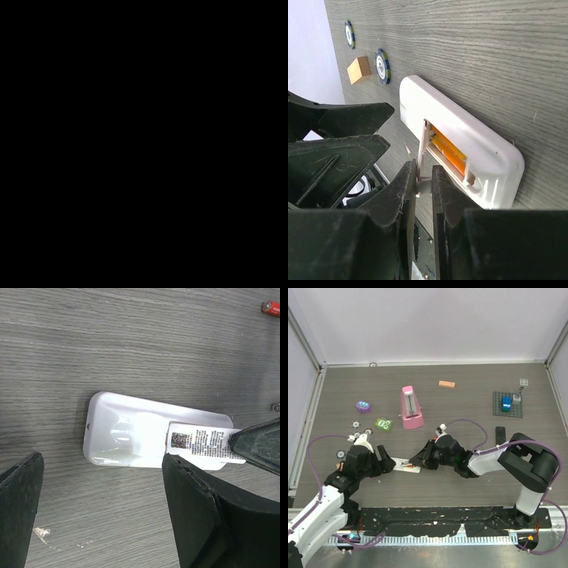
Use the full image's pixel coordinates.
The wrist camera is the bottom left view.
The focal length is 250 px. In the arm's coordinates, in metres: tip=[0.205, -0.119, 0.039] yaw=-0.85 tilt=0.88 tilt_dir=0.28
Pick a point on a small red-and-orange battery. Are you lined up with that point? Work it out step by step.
Small red-and-orange battery: at (279, 309)
Going straight down, the gripper lands at: (96, 455)
Gap right in the picture ≈ 0.193 m
Gap up in the picture ≈ 0.124 m
Picture right, in the arm's axes = (cos(yaw), sin(yaw)) = (cos(-0.85), sin(-0.85)) = (0.660, -0.751)
Picture up, in the arm's axes = (-sin(yaw), cos(yaw)) = (0.751, 0.660)
Move = gap right · picture right + gap up · picture up = 0.193 · (0.660, -0.751) + 0.124 · (0.751, 0.660) = (0.221, -0.063) m
Goal = tip + move = (0.205, -0.119) + (0.221, -0.063) = (0.426, -0.182) m
Distance to move = √(0.221² + (-0.063)²) = 0.230 m
Lined up (within 0.02 m)? 0.230 ≥ 0.02, so no
